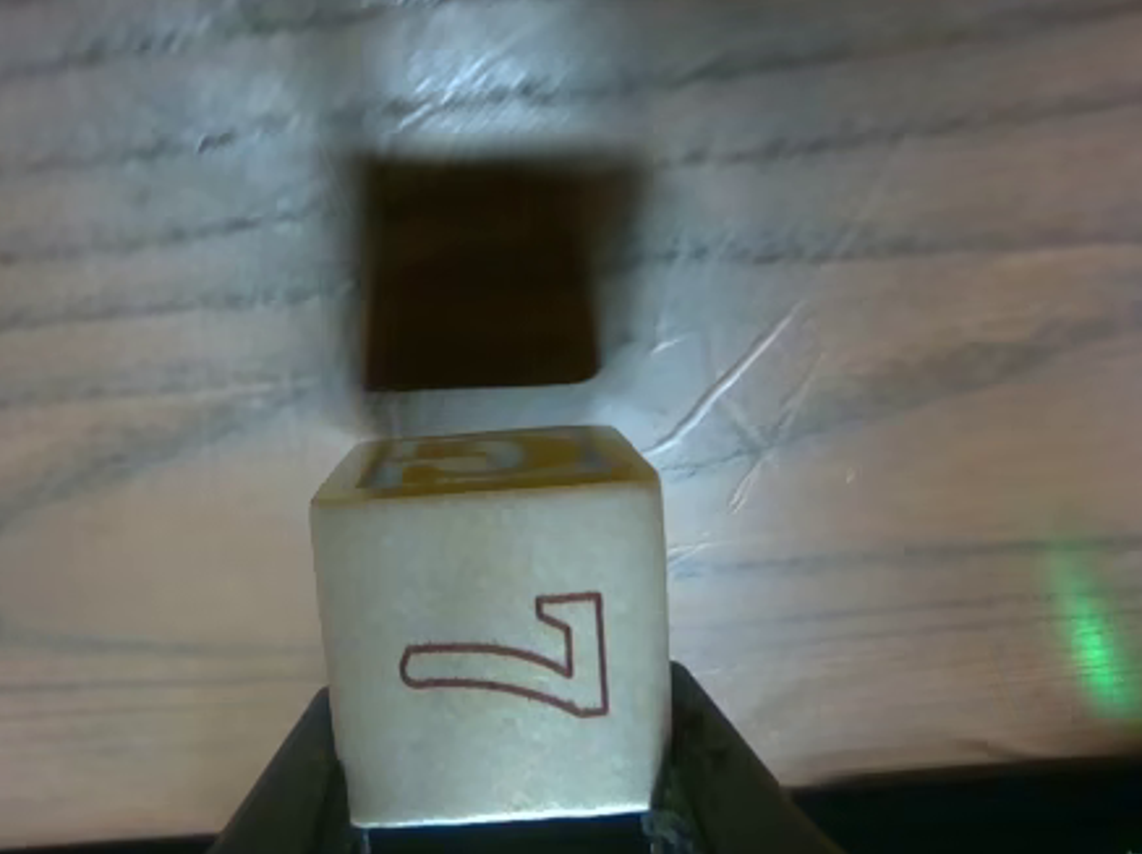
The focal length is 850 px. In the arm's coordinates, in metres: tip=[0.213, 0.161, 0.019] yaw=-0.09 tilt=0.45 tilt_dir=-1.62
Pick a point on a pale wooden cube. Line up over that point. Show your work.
Pale wooden cube: pixel (489, 531)
Where the gripper would land: (474, 499)
Gap right in the image ≈ 0.001 m
Gap up in the image ≈ 0.032 m, after correcting for the viewing angle (in raw pixels, the point is below the landing spot)
Image right, in the arm's axes = (cos(yaw), sin(yaw)) = (cos(-0.09), sin(-0.09)) = (0.996, -0.090)
Image up, in the arm's axes = (-sin(yaw), cos(yaw)) = (0.090, 0.996)
Move = gap right × image right + gap up × image up = 0.001 × (0.996, -0.090) + 0.032 × (0.090, 0.996) = (0.004, 0.032) m
Goal = tip + move = (0.213, 0.161) + (0.004, 0.032) = (0.217, 0.193) m
Distance to move = √(0.004² + 0.032²) = 0.032 m
Lined up already (within 0.02 m)? 0.032 ≥ 0.02, so no
